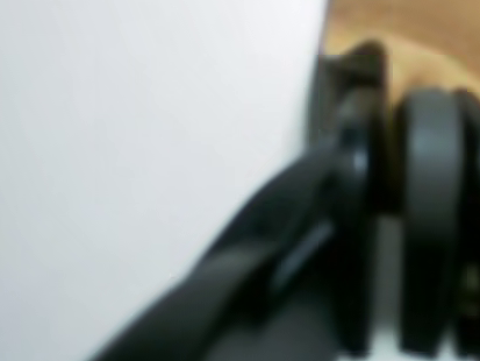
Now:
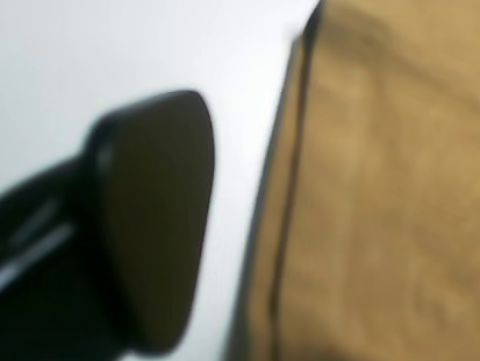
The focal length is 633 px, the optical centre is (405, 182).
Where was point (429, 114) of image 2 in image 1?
out of view
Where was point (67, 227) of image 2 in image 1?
on the gripper
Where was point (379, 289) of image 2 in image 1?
out of view
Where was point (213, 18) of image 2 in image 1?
out of view
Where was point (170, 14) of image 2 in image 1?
out of view
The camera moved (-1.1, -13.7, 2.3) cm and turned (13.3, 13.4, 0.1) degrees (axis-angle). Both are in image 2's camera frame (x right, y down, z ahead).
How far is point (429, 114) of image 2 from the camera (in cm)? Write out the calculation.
In image 1: out of view, so can't triangulate
Depth ≈ 20.7 cm
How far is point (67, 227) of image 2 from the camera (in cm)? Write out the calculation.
In image 1: it moves with the camera, so can't triangulate
Depth ≈ 7.0 cm
